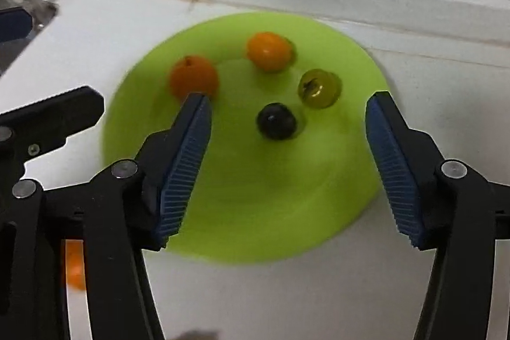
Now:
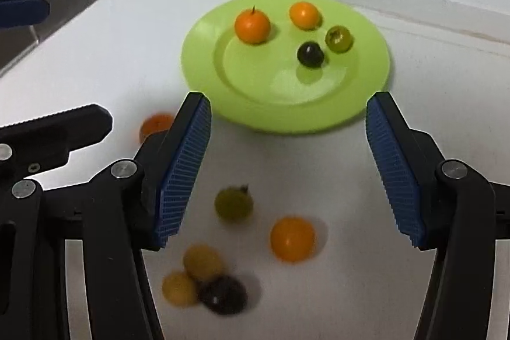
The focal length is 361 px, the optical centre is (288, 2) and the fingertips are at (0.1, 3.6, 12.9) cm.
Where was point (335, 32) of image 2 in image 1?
[311, 81]
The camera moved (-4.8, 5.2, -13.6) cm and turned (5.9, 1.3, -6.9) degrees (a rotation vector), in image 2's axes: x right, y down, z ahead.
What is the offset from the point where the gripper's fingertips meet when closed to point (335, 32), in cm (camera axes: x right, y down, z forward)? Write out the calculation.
Match in image 1: (311, 81)
Lens distortion: small
Corrected for the turn = (311, 81) rotated by (-5.9, -1.3, 6.9) degrees = (291, 123)
Shift in y = 123 - 32 = 91 px
Pixels from centre = 123 - 2 = 121 px
Depth = (focal length × move down - pixels from centre × move ahead) / shift = (361 × 5.2 - 121 × (-13.6)) / 91 = (1877.2 - (-1645.6)) / 91 = 3522.8 / 91 = 38.7 cm
Right of the camera ≈ 5.2 cm
Down from the camera ≈ 3.2 cm
Offset = (right, down, depth) - fingertips = (5.2, 3.2, 38.7) - (0.1, 3.6, 12.9) = (5.1, -0.4, 25.8) cm
Would the fingertips close on that exact spot? no
